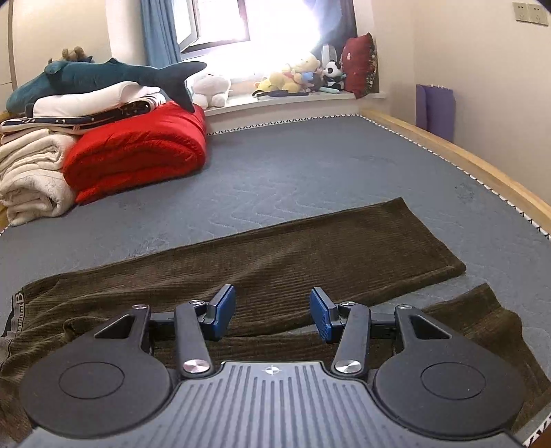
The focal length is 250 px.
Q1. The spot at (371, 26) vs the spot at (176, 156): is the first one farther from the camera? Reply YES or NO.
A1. YES

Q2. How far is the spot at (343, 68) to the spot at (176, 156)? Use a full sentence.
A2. The spot at (343, 68) and the spot at (176, 156) sit about 116.7 cm from each other.

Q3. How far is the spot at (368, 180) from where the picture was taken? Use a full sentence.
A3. In camera coordinates, the spot at (368, 180) has a depth of 69.8 cm.

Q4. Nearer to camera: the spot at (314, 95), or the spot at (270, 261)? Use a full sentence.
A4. Comparing the spot at (314, 95) with the spot at (270, 261), the nearer to the camera is the spot at (270, 261).

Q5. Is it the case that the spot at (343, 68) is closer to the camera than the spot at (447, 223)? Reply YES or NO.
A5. NO

